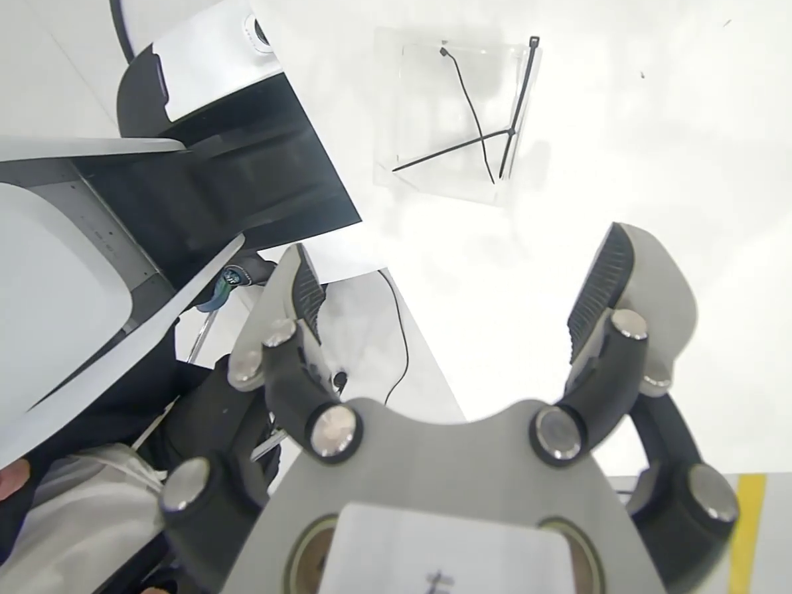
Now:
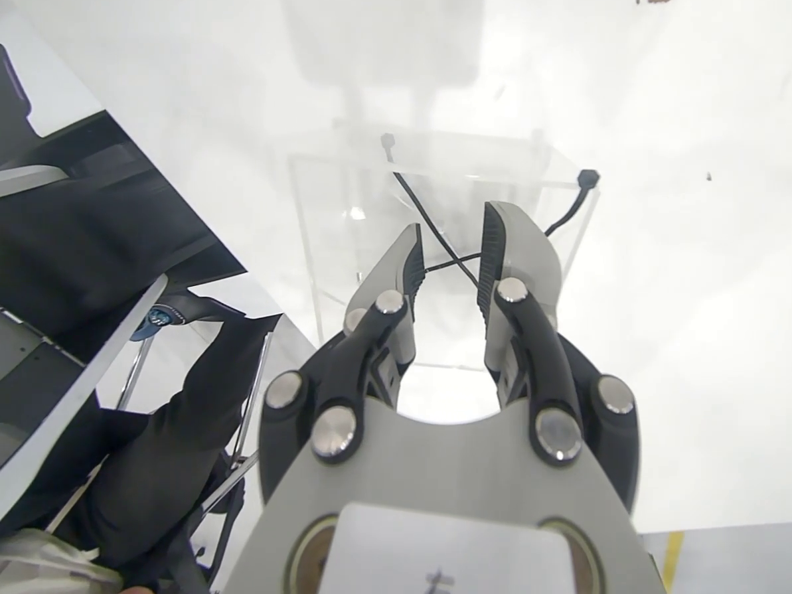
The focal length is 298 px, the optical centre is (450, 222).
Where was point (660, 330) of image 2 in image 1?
[627, 216]
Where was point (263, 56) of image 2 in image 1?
[360, 4]
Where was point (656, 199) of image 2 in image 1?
[607, 94]
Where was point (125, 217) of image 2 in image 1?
[224, 181]
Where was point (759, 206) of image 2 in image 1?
[684, 98]
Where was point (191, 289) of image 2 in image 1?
[260, 252]
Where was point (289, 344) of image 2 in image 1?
[328, 331]
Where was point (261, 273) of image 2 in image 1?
[339, 160]
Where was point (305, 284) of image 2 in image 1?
[366, 170]
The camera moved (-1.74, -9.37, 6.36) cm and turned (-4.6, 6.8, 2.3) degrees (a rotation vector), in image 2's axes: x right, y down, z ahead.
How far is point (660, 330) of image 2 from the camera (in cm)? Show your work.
Same point in image 1: (627, 216)
Lens distortion: small
With the camera's turn undone = (627, 216) rotated by (4.6, -6.8, -2.3) degrees = (582, 187)
Shift in y = 187 - 330 = -143 px
Pixels from centre = 187 - 222 = -35 px
Depth = (focal length * move down - pixels from centre * move ahead) / shift = (298 * (-9.37) - (-35) * 6.36) / (-143) = (-2792.26 - (-222.6)) / (-143) = -2569.66 / (-143) = 18.0 cm
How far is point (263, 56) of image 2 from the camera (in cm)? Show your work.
Same point in image 1: (360, 4)
Lens distortion: small
With the camera's turn undone = (360, 4) rotated by (4.6, -6.8, -2.3) degrees = (302, -42)
Shift in y = -42 - 56 = -98 px
Pixels from centre = -42 - 222 = -264 px
Depth = (focal length * move down - pixels from centre * move ahead) / shift = (298 * (-9.37) - (-264) * 6.36) / (-98) = (-2792.26 - (-1679.04)) / (-98) = -1113.22 / (-98) = 11.4 cm
